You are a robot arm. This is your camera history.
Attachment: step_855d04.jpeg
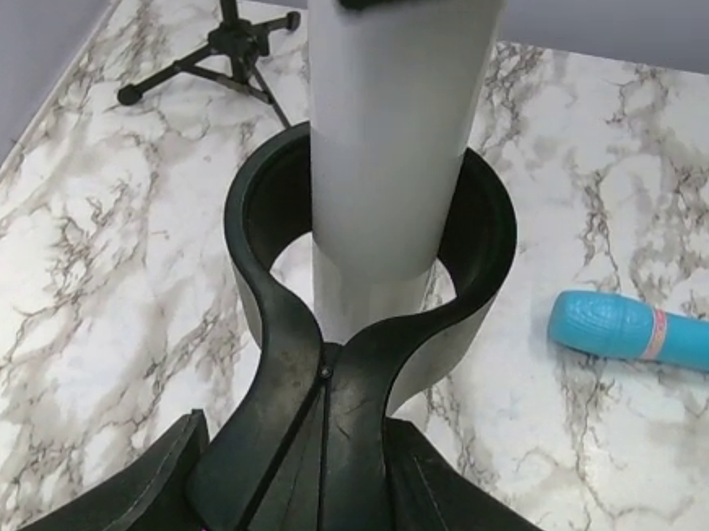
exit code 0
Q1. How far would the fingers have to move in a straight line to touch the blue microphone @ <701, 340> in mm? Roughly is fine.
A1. approximately 384mm

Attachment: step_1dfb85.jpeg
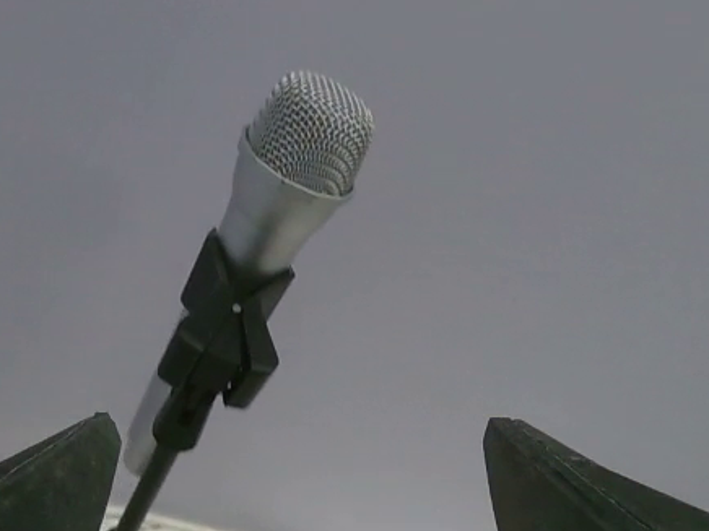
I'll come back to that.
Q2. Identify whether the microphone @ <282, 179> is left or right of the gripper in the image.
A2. left

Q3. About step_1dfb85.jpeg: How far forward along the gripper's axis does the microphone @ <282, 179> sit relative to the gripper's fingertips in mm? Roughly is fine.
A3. approximately 119mm

